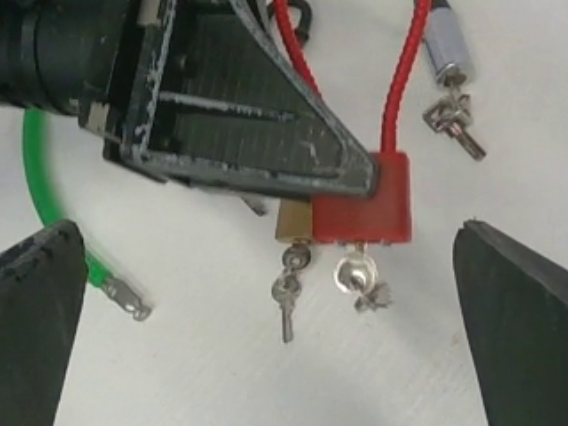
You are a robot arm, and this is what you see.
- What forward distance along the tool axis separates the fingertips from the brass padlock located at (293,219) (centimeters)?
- 12 cm forward.
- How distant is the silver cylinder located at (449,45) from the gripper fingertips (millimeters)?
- About 242 mm straight-line.
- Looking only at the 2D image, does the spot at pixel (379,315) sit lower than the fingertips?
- Yes.
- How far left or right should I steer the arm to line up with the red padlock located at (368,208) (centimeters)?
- 3 cm to the right, approximately.
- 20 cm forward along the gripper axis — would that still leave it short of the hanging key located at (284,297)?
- no
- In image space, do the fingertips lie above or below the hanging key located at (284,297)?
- In the image, the fingertips are above the hanging key located at (284,297).
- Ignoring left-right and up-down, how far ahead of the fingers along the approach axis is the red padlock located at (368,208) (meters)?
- Something like 0.05 m.
